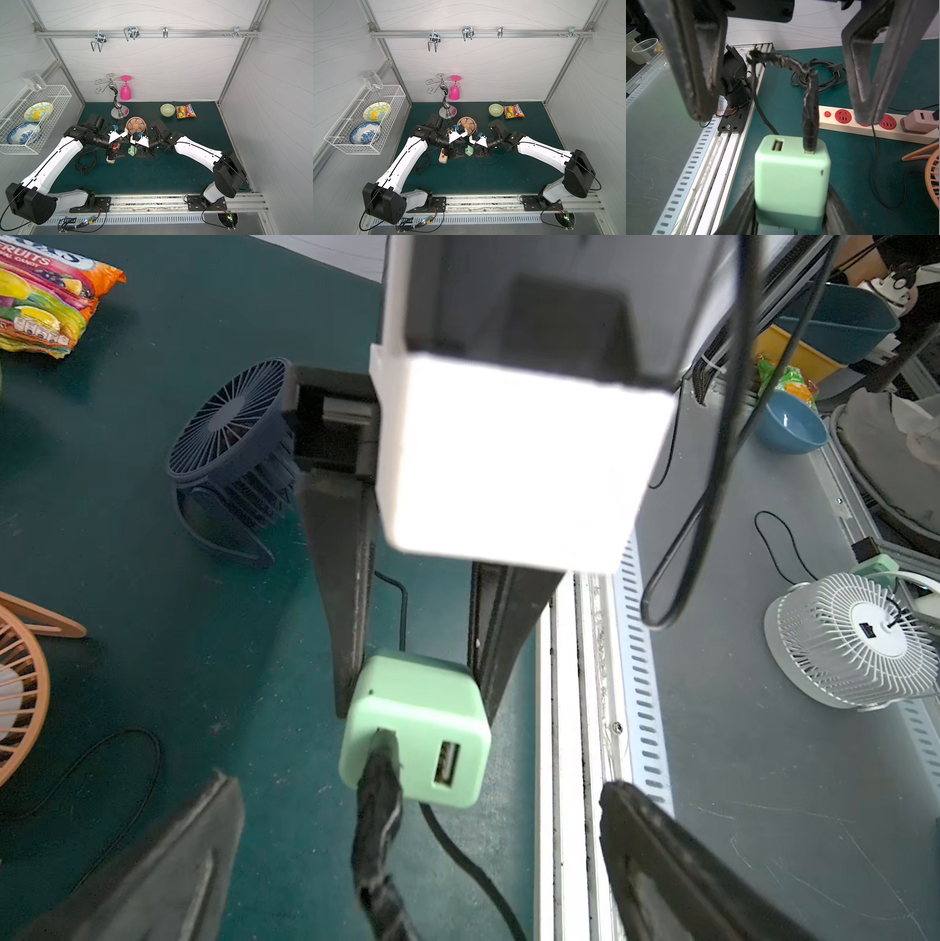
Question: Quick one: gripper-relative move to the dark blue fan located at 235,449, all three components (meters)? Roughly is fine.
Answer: Should be 0.13 m to the left, 0.04 m up and 0.22 m forward.

